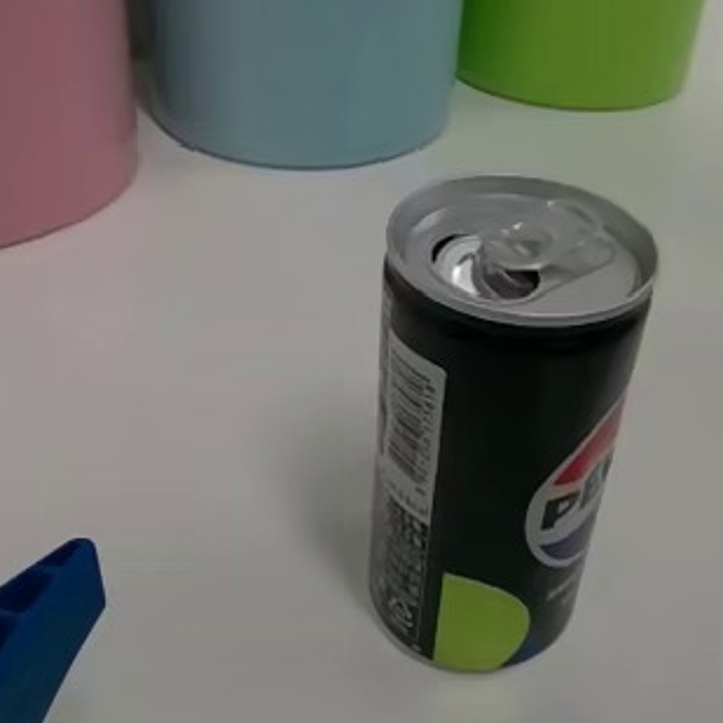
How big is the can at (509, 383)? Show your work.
True size: about 11.1 cm
Opposite edges: (483, 669), (528, 177)
Size in the image = sqrt((528 - 483)^2 + (669 - 177)^2) = 494 px
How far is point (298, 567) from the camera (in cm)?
23.3
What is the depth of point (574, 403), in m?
0.168
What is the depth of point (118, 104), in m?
0.371
